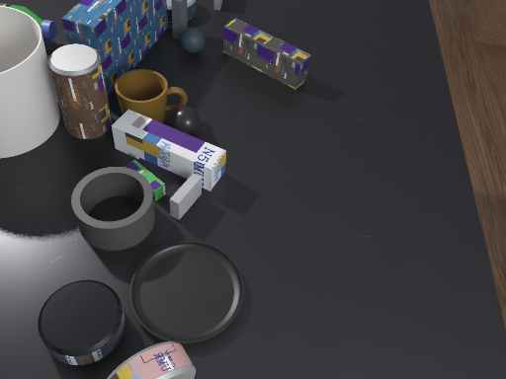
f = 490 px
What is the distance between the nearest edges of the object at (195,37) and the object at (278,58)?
approximately 3.3 cm
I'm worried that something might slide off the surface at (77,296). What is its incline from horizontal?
approximately 0°
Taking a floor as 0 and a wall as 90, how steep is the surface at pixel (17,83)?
approximately 88°
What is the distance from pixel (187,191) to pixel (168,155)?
approximately 6.7 cm
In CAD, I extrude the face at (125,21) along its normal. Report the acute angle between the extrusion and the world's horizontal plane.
approximately 0°
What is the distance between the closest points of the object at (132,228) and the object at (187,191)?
approximately 2.0 cm
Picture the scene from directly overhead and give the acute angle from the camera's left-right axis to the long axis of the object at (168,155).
approximately 26°
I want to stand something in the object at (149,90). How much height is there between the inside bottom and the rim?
approximately 5.8 cm
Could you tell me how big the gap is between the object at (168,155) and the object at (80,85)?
approximately 2.8 cm
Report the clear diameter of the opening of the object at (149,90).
approximately 6.7 cm
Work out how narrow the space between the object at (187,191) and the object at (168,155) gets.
approximately 0.9 cm
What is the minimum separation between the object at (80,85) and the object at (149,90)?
approximately 1.2 cm
